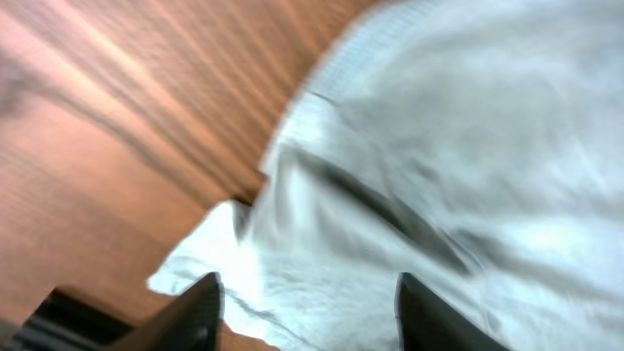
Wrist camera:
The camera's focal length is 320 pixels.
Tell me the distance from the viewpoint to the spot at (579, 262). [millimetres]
186 millimetres from the camera.
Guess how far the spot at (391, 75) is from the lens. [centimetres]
It's 12.8 centimetres away.
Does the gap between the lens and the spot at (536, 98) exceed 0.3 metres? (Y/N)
N.
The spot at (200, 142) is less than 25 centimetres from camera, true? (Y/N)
Y.
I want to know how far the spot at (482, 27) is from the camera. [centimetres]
It's about 12.3 centimetres away.
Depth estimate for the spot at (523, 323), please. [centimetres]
Roughly 21.4 centimetres.
